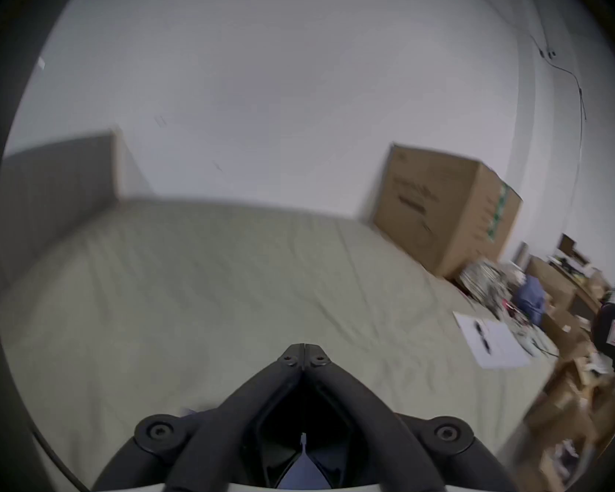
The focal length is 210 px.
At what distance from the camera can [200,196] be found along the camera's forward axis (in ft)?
3.221

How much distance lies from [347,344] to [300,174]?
0.886m

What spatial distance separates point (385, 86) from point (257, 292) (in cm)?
120.8

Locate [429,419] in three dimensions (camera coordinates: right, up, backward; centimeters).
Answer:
(21.3, -29.5, -23.6)

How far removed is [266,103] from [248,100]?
0.286 ft

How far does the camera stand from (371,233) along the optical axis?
1.086m

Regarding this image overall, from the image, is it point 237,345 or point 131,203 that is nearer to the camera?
point 237,345

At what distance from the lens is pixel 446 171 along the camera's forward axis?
2.373 feet

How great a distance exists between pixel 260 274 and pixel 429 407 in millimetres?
488

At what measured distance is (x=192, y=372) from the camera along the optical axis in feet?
0.834

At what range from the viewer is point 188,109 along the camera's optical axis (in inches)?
30.17

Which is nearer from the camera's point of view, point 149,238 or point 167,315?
point 167,315

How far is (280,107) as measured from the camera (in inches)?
34.31

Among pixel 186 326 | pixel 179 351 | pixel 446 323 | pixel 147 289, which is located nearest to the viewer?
pixel 179 351

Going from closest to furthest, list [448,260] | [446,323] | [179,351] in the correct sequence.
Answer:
1. [179,351]
2. [446,323]
3. [448,260]

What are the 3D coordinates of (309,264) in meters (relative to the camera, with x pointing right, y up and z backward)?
(0.006, -0.057, -0.638)

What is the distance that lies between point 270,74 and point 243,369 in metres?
1.134

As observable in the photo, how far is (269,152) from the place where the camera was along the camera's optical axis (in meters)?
0.968

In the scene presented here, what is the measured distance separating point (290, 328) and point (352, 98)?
110.1 cm

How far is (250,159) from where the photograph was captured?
96.2cm

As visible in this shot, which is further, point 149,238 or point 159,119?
point 159,119

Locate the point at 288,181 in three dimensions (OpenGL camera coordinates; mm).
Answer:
(-97, 335, -1054)

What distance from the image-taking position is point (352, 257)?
29.70 inches
